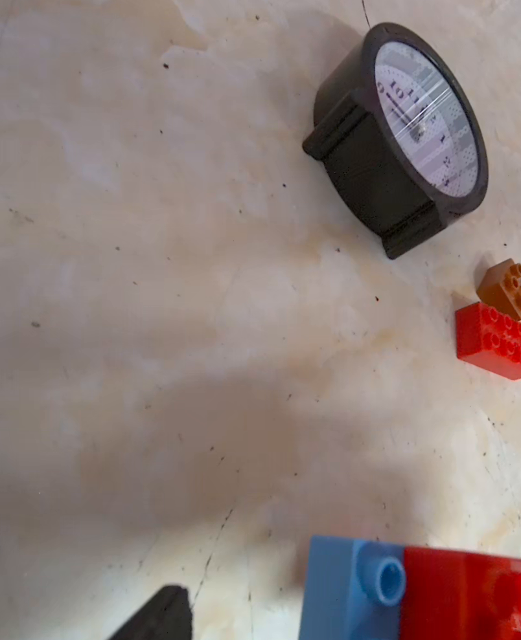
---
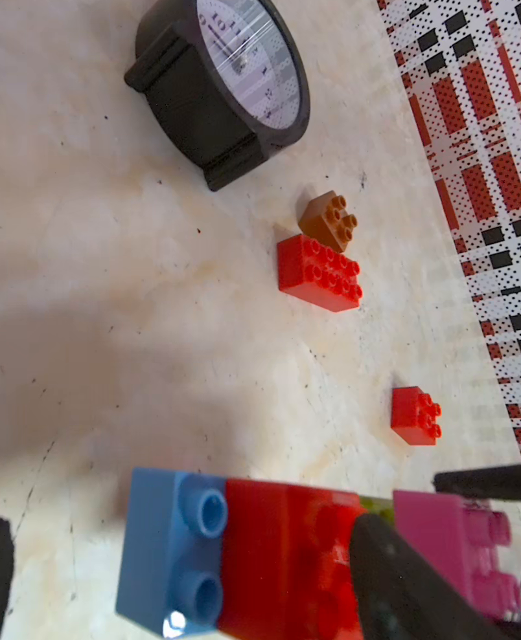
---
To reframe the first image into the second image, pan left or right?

right

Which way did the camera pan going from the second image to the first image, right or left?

left

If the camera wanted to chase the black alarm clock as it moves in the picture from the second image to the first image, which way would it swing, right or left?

right

